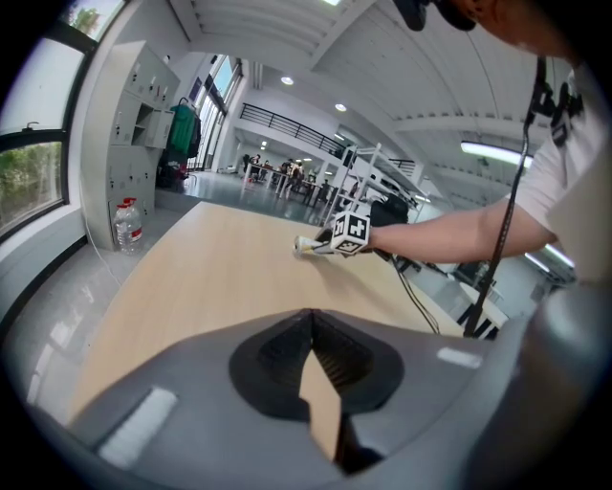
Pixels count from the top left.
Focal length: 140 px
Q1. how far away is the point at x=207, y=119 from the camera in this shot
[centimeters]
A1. The z-distance from the camera to the point at x=207, y=119 is 296.1 centimetres.

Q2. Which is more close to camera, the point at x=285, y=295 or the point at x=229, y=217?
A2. In the comparison between the point at x=285, y=295 and the point at x=229, y=217, the closer to the camera is the point at x=285, y=295.

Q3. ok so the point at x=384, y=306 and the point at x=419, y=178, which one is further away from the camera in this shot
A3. Out of the point at x=384, y=306 and the point at x=419, y=178, the one further from the camera is the point at x=419, y=178.

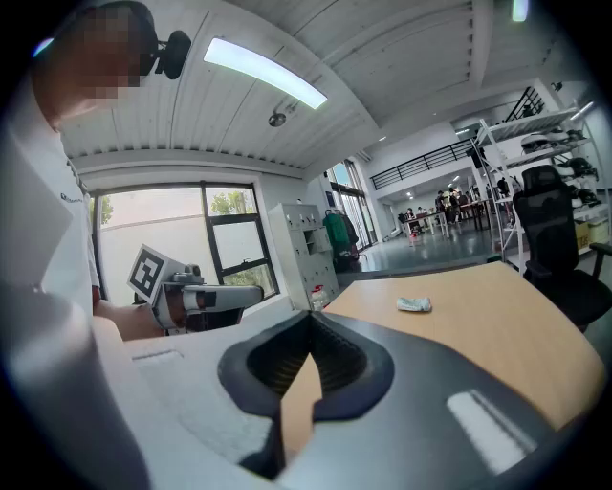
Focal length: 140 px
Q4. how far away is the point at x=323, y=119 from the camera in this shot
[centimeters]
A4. The z-distance from the camera to the point at x=323, y=119 is 175.8 centimetres.

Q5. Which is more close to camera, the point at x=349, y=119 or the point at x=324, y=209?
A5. In the comparison between the point at x=349, y=119 and the point at x=324, y=209, the closer to the camera is the point at x=349, y=119.

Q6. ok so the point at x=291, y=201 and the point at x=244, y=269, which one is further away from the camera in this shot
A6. Out of the point at x=291, y=201 and the point at x=244, y=269, the one further from the camera is the point at x=291, y=201.

